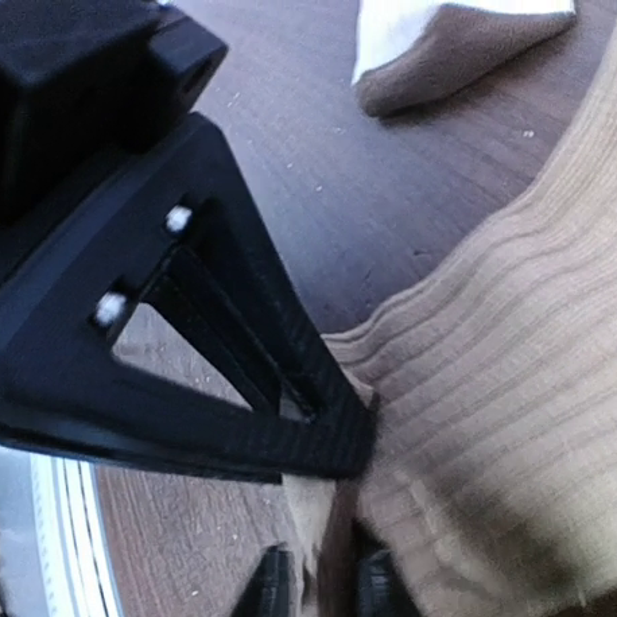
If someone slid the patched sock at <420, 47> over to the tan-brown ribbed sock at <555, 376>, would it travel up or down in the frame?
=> down
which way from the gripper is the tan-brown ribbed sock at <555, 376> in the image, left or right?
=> right
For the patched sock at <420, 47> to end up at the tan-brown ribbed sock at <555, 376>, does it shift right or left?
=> right
